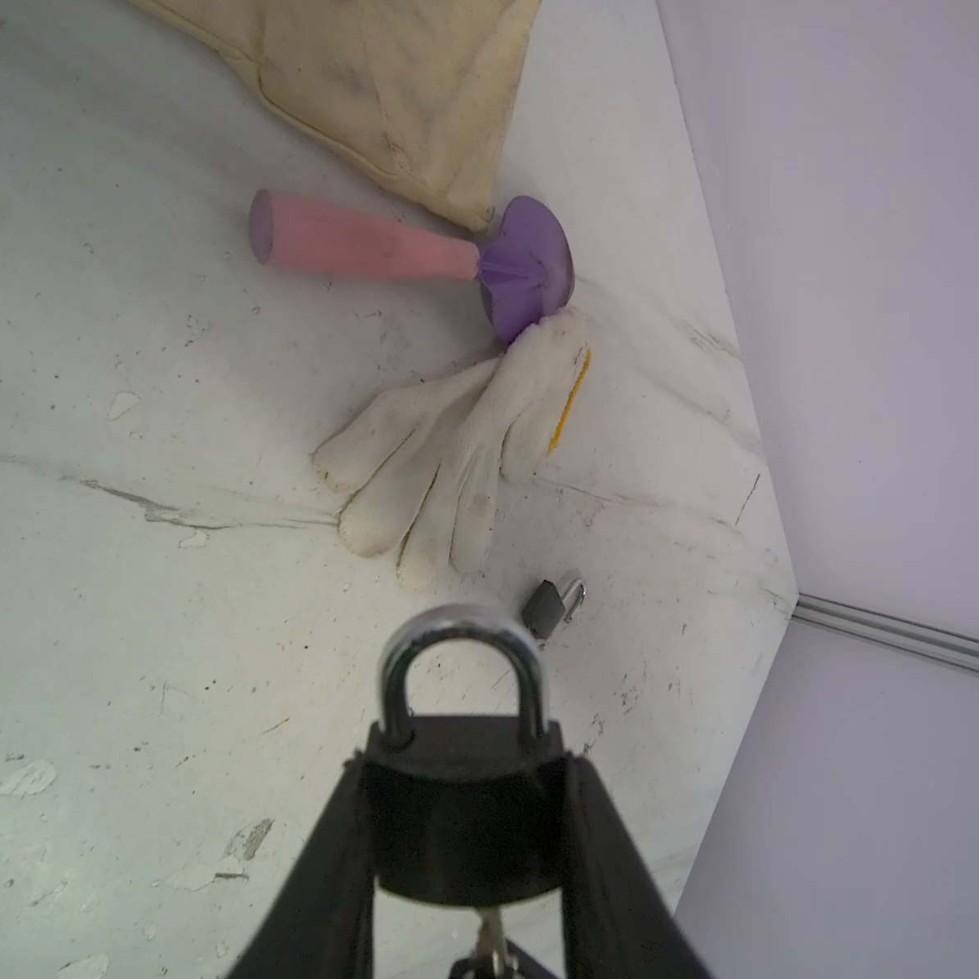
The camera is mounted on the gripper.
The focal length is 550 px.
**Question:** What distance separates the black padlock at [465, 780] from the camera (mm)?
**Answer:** Approx. 81 mm

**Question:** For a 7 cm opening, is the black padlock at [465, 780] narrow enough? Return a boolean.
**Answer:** True

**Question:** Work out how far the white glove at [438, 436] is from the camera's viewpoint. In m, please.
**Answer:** Approx. 0.285 m

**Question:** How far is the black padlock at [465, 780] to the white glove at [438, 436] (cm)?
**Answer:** Approx. 21.4 cm

